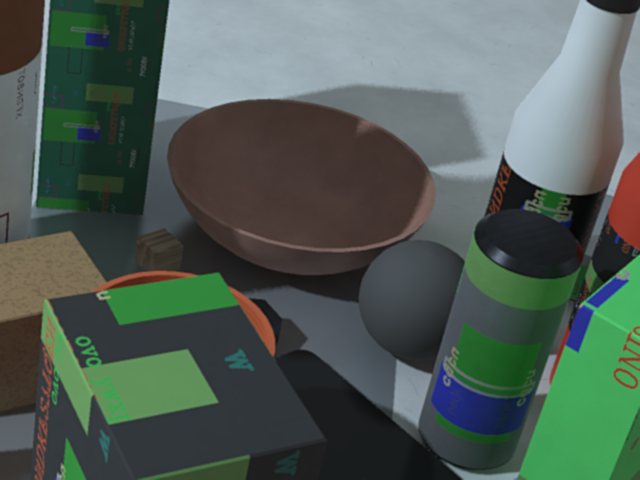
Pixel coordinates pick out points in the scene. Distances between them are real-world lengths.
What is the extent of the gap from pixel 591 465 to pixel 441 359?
0.133 metres

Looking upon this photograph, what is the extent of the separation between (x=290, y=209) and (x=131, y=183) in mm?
104

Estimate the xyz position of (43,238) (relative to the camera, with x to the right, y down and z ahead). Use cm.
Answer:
(-14.2, -0.1, 71.8)

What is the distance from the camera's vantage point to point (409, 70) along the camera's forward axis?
3.499 feet

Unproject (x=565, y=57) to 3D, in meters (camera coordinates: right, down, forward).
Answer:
(0.126, -0.094, 0.718)

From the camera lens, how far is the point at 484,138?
3.289 feet

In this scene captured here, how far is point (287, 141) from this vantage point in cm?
90.4

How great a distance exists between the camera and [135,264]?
812 millimetres

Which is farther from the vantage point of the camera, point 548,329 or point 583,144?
point 583,144

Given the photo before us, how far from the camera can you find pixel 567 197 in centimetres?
73.9

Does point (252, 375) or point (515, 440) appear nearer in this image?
point (252, 375)

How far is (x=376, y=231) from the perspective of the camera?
34.00 inches

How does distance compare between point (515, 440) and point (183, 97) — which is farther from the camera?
point (183, 97)

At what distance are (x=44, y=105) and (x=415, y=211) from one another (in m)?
0.229

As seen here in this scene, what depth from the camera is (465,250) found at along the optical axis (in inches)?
34.79

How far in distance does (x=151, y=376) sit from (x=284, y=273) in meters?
0.350

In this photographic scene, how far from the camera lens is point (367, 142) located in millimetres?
897

